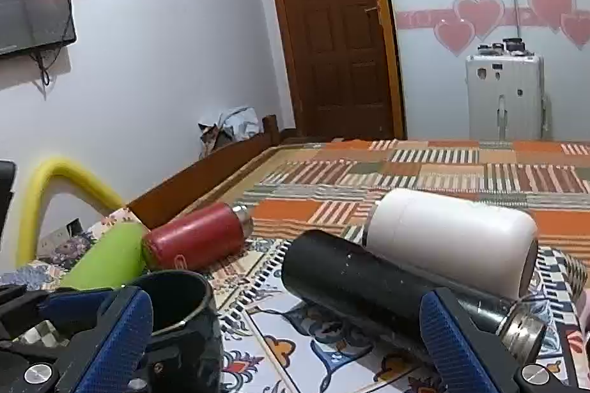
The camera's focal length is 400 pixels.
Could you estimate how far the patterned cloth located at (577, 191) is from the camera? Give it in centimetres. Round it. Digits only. 80
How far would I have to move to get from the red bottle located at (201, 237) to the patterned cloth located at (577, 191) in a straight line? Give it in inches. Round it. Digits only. 36
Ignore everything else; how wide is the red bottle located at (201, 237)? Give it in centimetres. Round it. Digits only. 6
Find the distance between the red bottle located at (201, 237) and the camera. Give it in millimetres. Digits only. 417
